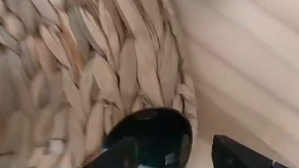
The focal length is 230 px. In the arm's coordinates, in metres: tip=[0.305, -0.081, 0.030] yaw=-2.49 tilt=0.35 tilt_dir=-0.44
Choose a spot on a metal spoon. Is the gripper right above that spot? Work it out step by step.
Metal spoon: at (152, 150)
Where the gripper would land: (180, 133)
Error right in the image ≈ -0.015 m
Error up in the image ≈ -0.010 m
Image right, in the arm's axes = (cos(yaw), sin(yaw)) = (cos(-2.49), sin(-2.49)) = (-0.795, -0.606)
Image up, in the arm's axes = (-sin(yaw), cos(yaw)) = (0.606, -0.795)
Move = error right * image right + error up * image up = -0.015 * (-0.795, -0.606) + (-0.010) * (0.606, -0.795) = (0.006, 0.017) m
Target = tip + move = (0.305, -0.081) + (0.006, 0.017) = (0.311, -0.064) m
Distance to move = sqrt(0.006^2 + 0.017^2) = 0.018 m
Lined up (within 0.02 m)? 0.018 < 0.02, so yes
